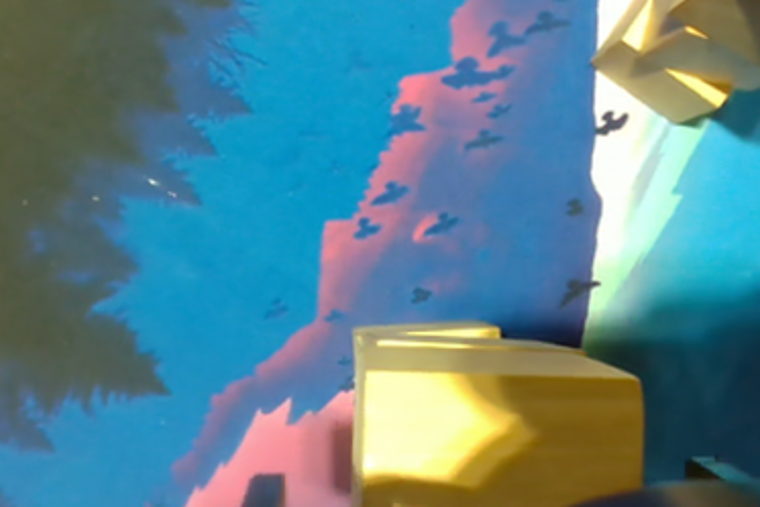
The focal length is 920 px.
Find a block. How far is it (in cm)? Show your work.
Position in the image: (498, 420)
Opposite edges: (358, 442), (643, 445)
Size in pixels = sqrt((643 - 358)**2 + (445 - 442)**2) = 285 px
Physical size ~ 6.1 cm
Distance = focal length * physical size / size in pixels = 920 * 6.1 / 285 = 19.7 cm
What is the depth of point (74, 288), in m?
0.424
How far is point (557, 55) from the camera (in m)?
0.430
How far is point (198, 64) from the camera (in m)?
0.426
